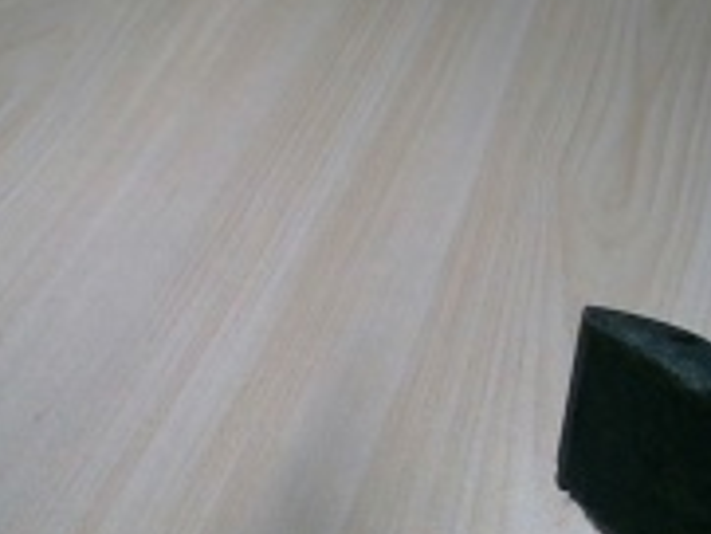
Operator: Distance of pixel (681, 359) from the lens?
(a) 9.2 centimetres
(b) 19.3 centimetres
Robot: a
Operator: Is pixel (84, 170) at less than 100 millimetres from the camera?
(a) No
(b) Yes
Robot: a
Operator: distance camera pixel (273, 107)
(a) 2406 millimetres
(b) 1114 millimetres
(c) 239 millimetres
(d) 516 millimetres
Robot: c
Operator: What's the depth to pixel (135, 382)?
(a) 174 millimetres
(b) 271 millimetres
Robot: a
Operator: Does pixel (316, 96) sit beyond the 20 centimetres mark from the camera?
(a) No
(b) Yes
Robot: b
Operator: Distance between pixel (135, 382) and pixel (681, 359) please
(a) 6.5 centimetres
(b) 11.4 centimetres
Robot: b
